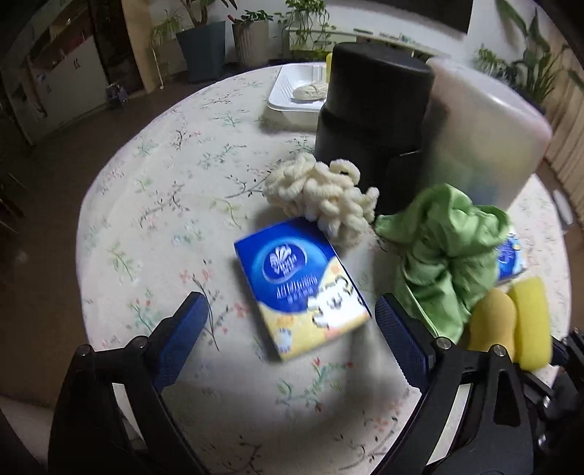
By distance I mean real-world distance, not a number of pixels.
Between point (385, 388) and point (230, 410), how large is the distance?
93 mm

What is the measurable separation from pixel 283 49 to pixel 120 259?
202.1 cm

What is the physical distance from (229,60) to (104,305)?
2.259 metres

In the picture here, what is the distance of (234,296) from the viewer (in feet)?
0.452

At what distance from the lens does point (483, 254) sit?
0.084 m

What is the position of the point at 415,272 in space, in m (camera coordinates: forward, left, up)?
(0.107, -0.067, -0.021)

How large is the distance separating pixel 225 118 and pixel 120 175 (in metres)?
0.149

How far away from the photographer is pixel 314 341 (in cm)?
10.2

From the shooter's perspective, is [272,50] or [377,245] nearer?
[377,245]

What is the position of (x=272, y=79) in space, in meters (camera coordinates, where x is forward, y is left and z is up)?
(0.331, 0.032, 0.273)

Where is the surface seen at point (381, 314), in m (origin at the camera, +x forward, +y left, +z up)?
(0.105, -0.047, -0.042)

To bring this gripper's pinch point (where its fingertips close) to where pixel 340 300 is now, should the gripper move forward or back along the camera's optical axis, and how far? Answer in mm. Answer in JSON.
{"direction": "back", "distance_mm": 21}

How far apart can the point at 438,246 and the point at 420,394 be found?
0.095 m

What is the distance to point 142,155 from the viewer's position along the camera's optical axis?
223 mm

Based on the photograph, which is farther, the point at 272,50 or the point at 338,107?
the point at 272,50

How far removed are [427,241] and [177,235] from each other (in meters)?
0.173

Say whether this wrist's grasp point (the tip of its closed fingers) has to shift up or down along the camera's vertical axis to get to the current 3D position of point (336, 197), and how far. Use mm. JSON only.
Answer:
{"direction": "up", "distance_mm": 55}

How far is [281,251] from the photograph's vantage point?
12.5cm

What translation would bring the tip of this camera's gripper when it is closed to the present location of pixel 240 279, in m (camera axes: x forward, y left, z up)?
(0.014, 0.033, 0.005)

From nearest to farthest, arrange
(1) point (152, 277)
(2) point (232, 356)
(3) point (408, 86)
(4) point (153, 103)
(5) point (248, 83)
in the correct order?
(3) point (408, 86) → (2) point (232, 356) → (1) point (152, 277) → (5) point (248, 83) → (4) point (153, 103)

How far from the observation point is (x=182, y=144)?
0.228 meters

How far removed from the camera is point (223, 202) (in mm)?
178

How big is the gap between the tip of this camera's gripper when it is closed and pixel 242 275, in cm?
3.6

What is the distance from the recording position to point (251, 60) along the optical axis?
1355mm

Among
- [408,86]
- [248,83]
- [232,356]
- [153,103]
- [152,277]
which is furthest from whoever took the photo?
[153,103]

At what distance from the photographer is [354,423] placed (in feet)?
0.304

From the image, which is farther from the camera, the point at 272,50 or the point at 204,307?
the point at 272,50
